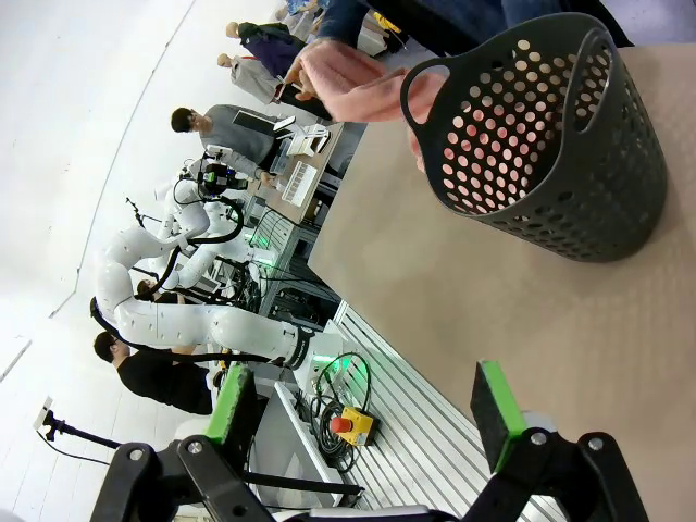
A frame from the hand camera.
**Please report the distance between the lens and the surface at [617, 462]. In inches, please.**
Estimated at 3.3 inches.

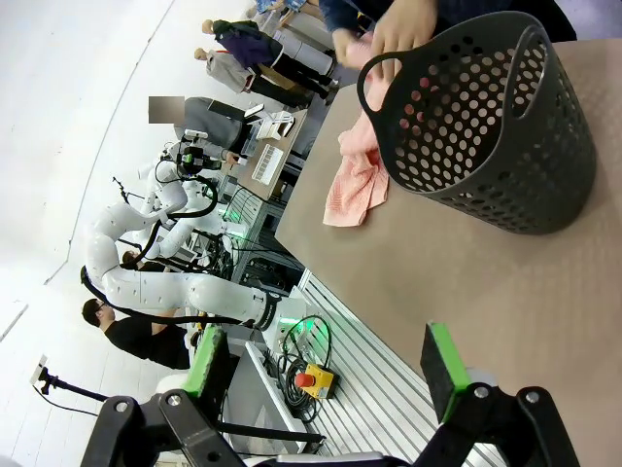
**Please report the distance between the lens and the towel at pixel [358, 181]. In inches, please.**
Estimated at 33.9 inches.

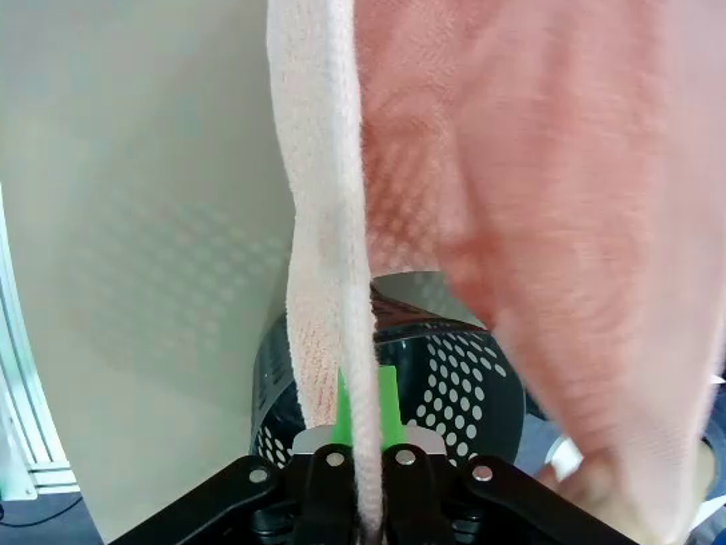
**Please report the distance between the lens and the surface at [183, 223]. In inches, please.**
Estimated at 18.2 inches.

